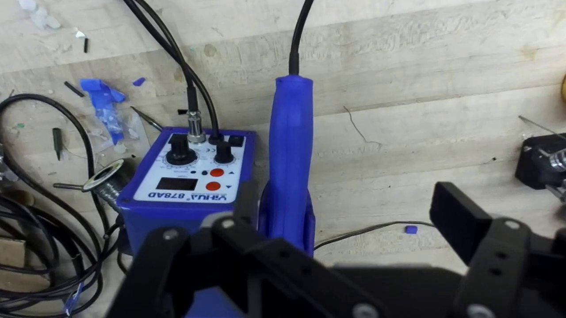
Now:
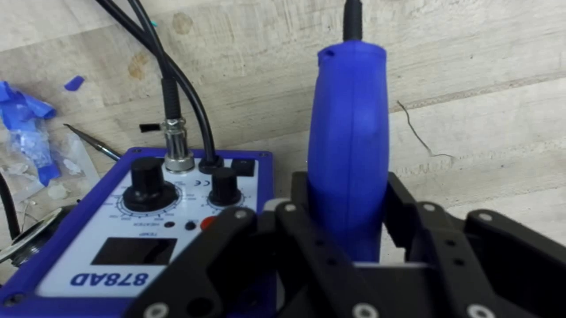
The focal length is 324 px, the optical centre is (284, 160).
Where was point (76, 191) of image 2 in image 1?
[132, 149]
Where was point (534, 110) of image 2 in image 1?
[432, 117]
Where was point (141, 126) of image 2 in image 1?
[178, 110]
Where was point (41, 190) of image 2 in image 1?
[109, 147]
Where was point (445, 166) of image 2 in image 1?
[375, 149]
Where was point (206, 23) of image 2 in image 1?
[225, 51]
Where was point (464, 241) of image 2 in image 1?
on the gripper
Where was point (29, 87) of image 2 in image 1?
[110, 82]
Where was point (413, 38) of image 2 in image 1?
[354, 68]
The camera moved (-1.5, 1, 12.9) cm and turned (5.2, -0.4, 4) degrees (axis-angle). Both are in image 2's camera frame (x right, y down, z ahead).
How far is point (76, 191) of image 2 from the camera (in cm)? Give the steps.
Same point in image 1: (132, 149)
Lens distortion: small
Without the rotation = (132, 149) rotated by (-5.2, 0.4, -4) degrees = (135, 189)
Disparity in x = 135 - 76 = 59 px
Pixels from centre = 135 - 284 = -149 px
Depth = (focal length × move right - pixels from centre × move ahead) / disparity = (324 × (-1.5) - (-149) × 12.9) / 59 = (-486 - (-1922.1)) / 59 = 1436.1 / 59 = 24.3 cm
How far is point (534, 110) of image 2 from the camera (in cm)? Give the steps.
Same point in image 1: (432, 117)
Lens distortion: small
Without the rotation = (432, 117) rotated by (-5.2, 0.4, -4) degrees = (431, 136)
Disparity in x = 431 - 534 = -103 px
Pixels from centre = 431 - 284 = 147 px
Depth = (focal length × move right - pixels from centre × move ahead) / disparity = (324 × (-1.5) - 147 × 12.9) / (-103) = (-486 - 1896.3) / (-103) = -2382.3 / (-103) = 23.1 cm
